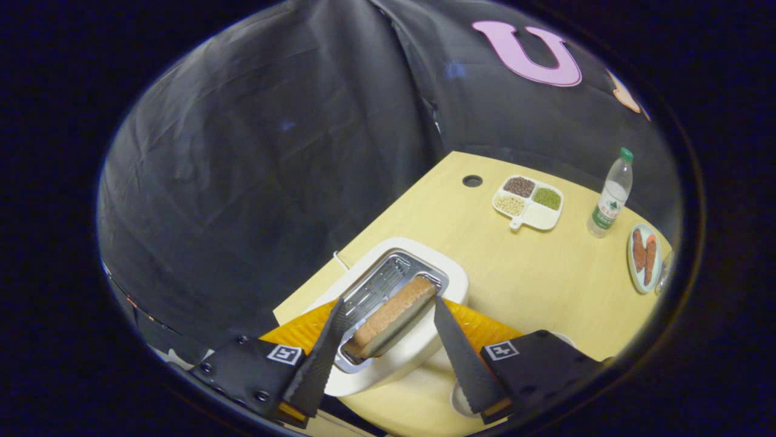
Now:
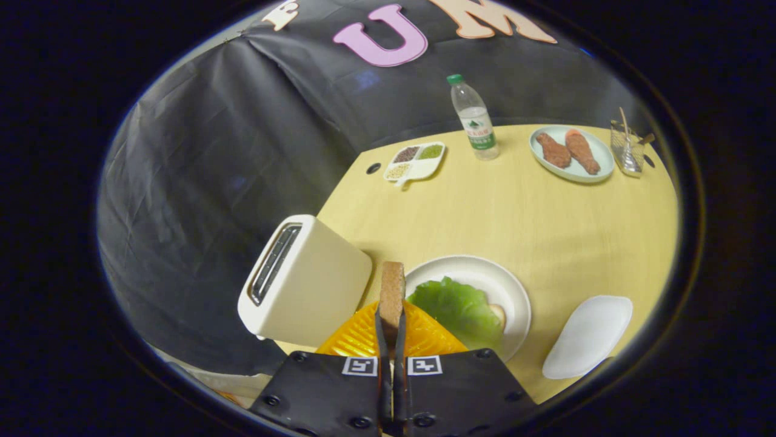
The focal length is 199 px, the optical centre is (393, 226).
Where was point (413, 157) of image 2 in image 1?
[529, 195]
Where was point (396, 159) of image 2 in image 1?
[507, 186]
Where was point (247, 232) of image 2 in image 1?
[285, 198]
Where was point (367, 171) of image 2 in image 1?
[463, 181]
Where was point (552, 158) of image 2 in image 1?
[636, 260]
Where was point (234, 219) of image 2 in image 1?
[276, 178]
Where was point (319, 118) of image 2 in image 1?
[421, 95]
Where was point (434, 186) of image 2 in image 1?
[546, 242]
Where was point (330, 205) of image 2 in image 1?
[410, 203]
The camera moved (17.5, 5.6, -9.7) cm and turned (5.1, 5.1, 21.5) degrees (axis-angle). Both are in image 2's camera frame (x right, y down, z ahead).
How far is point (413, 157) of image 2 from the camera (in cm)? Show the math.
In image 1: (529, 195)
Lens distortion: too large to triangulate
Estimated depth ≈ 50.5 cm
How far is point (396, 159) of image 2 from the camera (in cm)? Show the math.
In image 1: (507, 186)
Lens distortion: too large to triangulate
Estimated depth ≈ 54.0 cm
